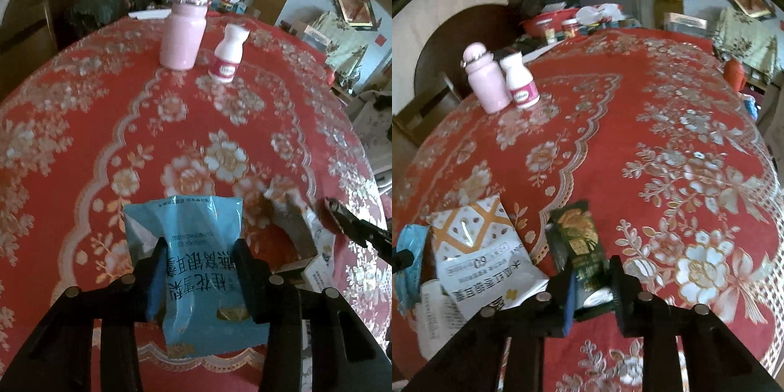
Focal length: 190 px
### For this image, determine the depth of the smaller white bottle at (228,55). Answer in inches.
10.1 in

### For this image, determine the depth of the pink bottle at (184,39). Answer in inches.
9.5 in

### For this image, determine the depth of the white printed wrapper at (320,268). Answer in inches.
5.1 in

